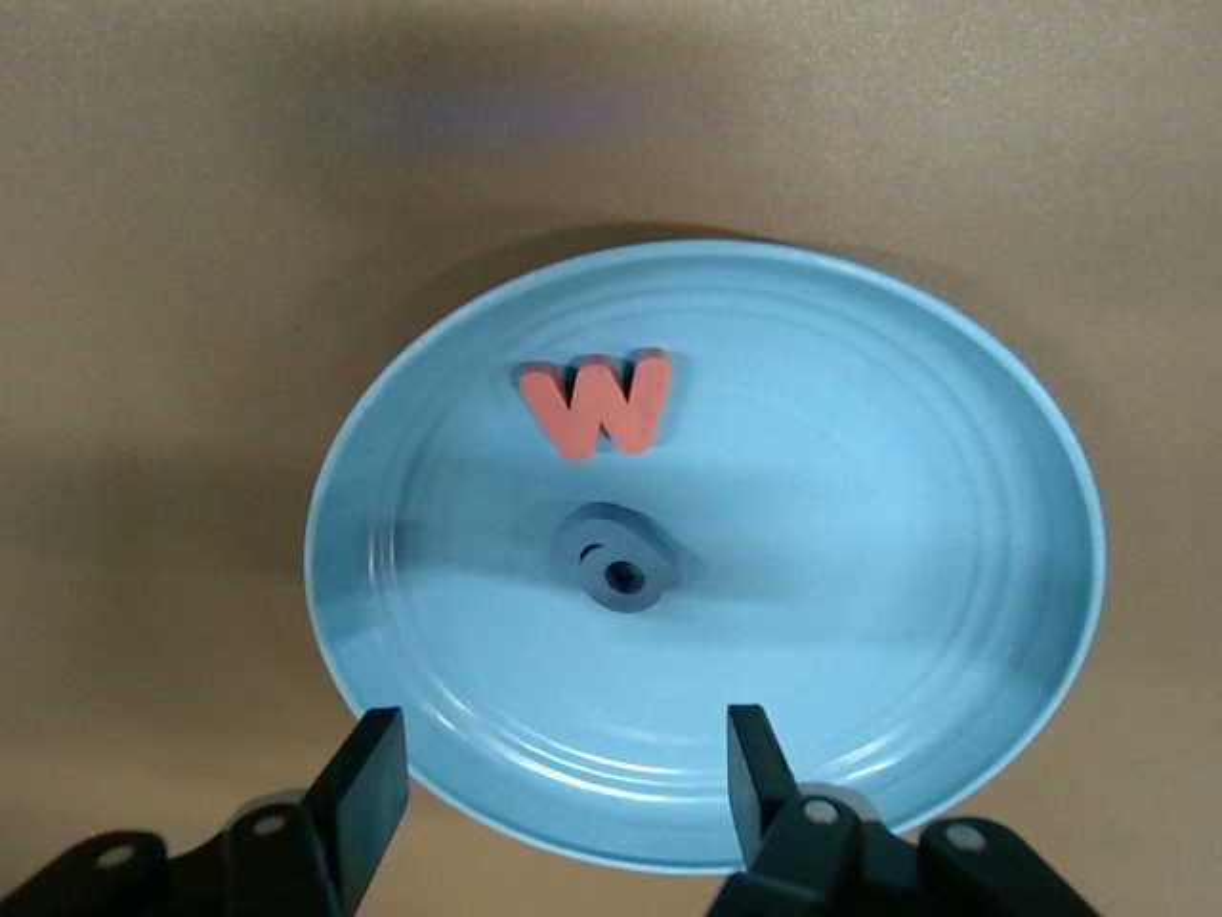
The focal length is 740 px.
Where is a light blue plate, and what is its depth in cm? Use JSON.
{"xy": [867, 486], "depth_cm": 19.0}
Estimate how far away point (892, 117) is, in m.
0.15
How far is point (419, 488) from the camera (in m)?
0.19
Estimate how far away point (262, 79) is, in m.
0.15
